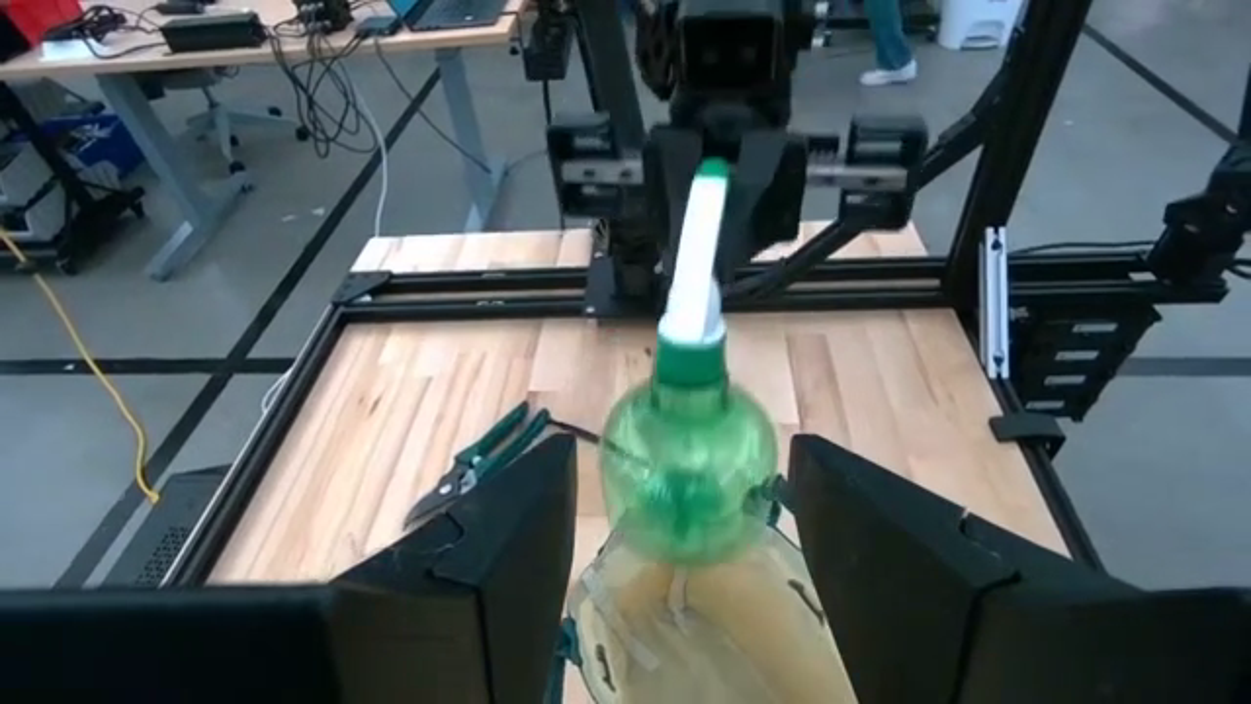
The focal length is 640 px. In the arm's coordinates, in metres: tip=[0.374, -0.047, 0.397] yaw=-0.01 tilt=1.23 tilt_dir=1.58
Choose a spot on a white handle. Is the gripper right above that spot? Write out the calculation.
White handle: at (698, 206)
Going straight down, the gripper lands: below the image
Gap right in the image ≈ 0.016 m
Gap up in the image ≈ 0.166 m
Image right, in the arm's axes = (cos(yaw), sin(yaw)) = (cos(-0.01), sin(-0.01)) = (1.000, -0.010)
Image up, in the arm's axes = (-sin(yaw), cos(yaw)) = (0.010, 1.000)
Move = gap right * image right + gap up * image up = 0.016 * (1.000, -0.010) + 0.166 * (0.010, 1.000) = (0.018, 0.166) m
New position = tip + move = (0.374, -0.047) + (0.018, 0.166) = (0.392, 0.119) m
Distance to move = sqrt(0.018^2 + 0.166^2) = 0.167 m
Lined up (within 0.02 m)? 0.167 >= 0.02, so no
